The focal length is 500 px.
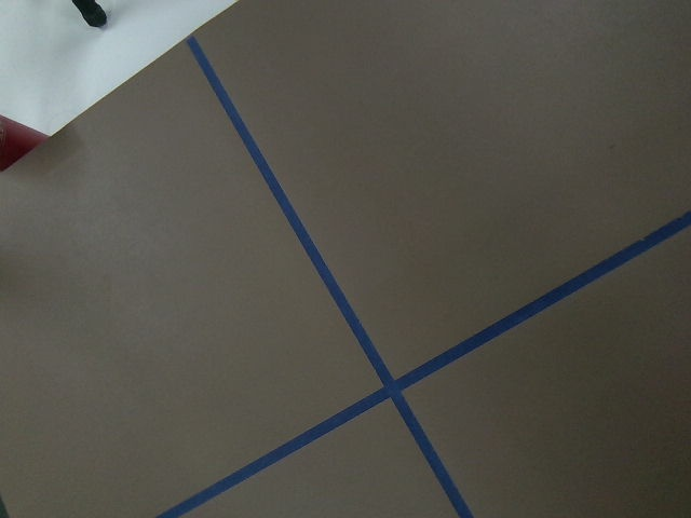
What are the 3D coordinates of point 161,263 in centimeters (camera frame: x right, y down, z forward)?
(-17.9, 0.2, 48.8)

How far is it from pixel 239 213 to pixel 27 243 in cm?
23.8

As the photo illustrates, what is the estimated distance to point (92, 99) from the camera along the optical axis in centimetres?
64.4

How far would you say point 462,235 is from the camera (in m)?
0.429

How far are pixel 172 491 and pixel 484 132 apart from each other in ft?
1.408

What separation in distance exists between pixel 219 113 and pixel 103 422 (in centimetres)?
32.0

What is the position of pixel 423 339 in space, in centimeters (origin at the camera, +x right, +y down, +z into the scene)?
(6.6, 6.6, 42.7)

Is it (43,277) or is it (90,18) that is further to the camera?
(90,18)

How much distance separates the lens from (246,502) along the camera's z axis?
447 millimetres

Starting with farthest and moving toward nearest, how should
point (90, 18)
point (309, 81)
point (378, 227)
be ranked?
point (90, 18)
point (309, 81)
point (378, 227)

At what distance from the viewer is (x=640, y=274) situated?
39.5 cm

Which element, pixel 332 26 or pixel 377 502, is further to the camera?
pixel 332 26

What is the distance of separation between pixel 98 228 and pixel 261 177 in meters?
0.179

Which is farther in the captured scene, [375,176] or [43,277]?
[43,277]

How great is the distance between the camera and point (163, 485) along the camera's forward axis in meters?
0.465

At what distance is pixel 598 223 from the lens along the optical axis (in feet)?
1.331

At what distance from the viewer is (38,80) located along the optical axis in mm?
667

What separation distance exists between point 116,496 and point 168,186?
0.302 meters

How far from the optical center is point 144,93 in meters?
0.512

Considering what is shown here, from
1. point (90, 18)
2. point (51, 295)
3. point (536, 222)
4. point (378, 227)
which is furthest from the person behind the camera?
point (90, 18)

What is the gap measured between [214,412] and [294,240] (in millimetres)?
175

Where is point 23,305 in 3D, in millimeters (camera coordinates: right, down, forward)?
(-333, 45, 517)

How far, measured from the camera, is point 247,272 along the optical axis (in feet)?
1.535
